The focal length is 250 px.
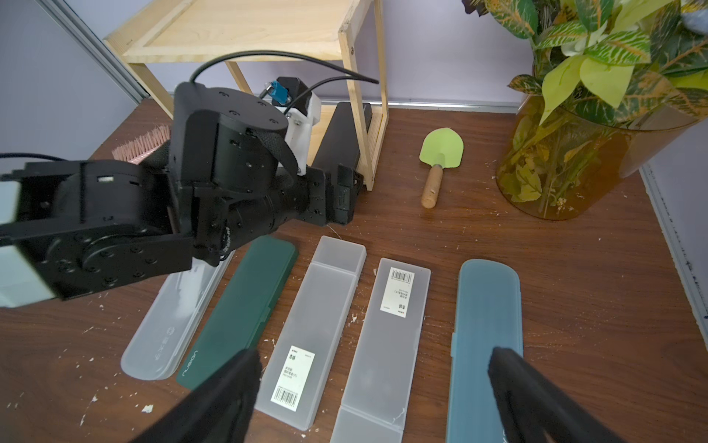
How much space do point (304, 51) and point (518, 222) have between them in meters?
0.363

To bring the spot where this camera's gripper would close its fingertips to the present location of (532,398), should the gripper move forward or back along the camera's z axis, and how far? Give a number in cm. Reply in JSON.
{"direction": "back", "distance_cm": 2.4}

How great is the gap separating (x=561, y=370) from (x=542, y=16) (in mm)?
365

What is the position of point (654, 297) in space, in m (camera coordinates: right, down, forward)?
(0.362, 0.087, 0.309)

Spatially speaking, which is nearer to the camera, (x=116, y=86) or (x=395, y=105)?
(x=395, y=105)

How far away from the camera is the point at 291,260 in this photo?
1.260ft

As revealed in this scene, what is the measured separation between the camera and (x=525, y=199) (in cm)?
37.4

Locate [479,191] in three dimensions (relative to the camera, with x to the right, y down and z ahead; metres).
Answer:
(0.193, -0.049, 0.418)

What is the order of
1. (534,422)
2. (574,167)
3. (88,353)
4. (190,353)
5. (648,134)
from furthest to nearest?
1. (88,353)
2. (190,353)
3. (574,167)
4. (648,134)
5. (534,422)

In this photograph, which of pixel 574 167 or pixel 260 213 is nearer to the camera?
pixel 260 213

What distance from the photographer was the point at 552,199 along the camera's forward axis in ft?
1.150

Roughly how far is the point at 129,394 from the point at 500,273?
51.8 centimetres

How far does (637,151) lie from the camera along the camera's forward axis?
25.7cm

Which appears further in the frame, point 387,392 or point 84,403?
point 84,403

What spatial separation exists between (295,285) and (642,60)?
16.44 inches

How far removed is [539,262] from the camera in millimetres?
347

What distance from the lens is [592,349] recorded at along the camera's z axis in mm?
289

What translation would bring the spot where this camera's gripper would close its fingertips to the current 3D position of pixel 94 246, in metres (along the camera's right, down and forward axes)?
(-0.171, -0.037, 0.060)

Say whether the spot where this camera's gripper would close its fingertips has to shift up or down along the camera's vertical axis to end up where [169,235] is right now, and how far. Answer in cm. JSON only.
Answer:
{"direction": "up", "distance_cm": 4.2}

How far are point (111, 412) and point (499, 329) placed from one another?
0.504m

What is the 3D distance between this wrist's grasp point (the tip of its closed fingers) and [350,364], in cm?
24.8

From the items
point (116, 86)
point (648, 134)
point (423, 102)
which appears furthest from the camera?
point (116, 86)

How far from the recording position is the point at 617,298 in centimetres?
31.4

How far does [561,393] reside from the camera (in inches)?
2.70

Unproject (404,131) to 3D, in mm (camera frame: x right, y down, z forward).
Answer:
(82, -175, 513)

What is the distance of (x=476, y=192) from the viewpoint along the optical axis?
1.369ft

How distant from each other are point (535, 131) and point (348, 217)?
25.9 cm
